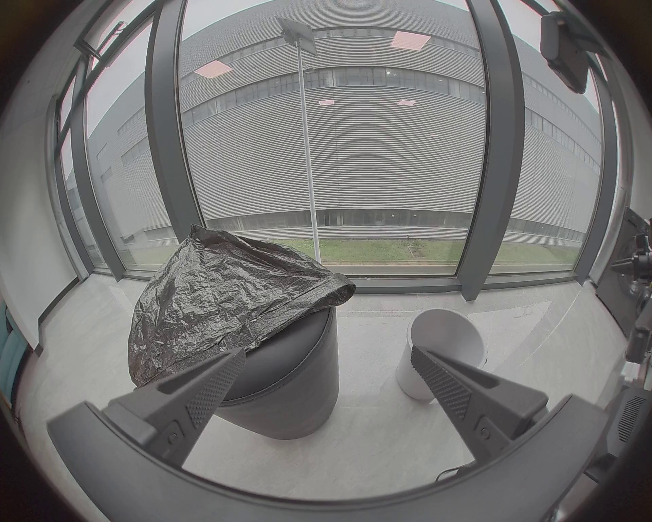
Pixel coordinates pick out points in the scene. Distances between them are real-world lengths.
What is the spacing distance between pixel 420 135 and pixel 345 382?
957 millimetres

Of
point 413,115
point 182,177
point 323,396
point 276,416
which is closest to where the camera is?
point 276,416

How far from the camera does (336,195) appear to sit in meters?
0.726

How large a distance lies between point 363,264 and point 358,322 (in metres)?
0.300

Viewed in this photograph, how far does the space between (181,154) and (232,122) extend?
0.317 m

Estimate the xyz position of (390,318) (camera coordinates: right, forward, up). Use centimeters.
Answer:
(28.8, 73.7, -25.5)

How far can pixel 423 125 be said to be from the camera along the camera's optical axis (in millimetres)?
527

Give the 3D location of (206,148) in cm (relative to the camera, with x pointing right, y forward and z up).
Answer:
(-56.4, 63.7, 53.5)

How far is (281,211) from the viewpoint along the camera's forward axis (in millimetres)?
788

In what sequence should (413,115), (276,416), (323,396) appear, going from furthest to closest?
(413,115) → (323,396) → (276,416)

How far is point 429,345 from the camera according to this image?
0.509m

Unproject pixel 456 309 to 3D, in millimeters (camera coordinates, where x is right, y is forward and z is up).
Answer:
(631, 719, -233)

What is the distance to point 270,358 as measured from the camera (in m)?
0.172

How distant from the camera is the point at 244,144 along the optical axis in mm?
632

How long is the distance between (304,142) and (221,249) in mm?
569

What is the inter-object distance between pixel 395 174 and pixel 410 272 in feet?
1.682

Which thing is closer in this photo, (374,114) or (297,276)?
(297,276)

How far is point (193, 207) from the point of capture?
2.503ft

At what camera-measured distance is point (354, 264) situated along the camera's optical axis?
0.903m

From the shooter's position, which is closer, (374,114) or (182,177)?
(374,114)

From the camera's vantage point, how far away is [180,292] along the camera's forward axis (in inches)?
8.43

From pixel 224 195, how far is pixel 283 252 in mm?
722

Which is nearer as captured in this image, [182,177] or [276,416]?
[276,416]
